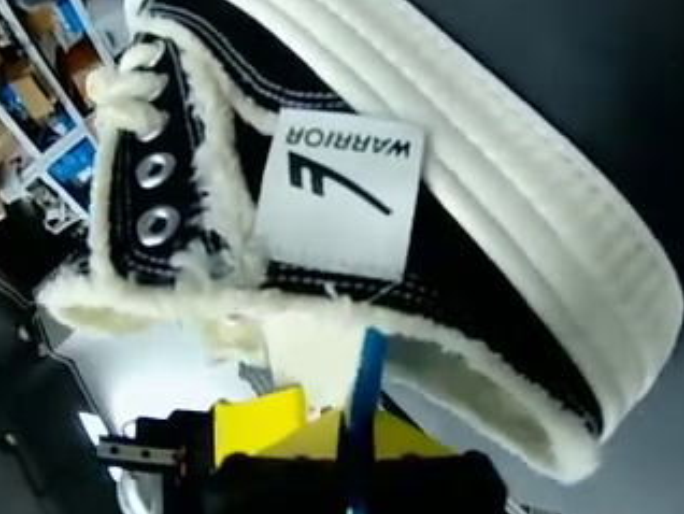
Which half of the photo, right or left, would you crop off to keep the shoe at (532,310)?
A. left
B. right
Answer: A. left
If I put my fingers on the left side of the white rectangular label at (343,177), from the camera's view, are they between the white rectangular label at (343,177) and the shoe at (532,310)?
A. no
B. yes
Answer: A. no
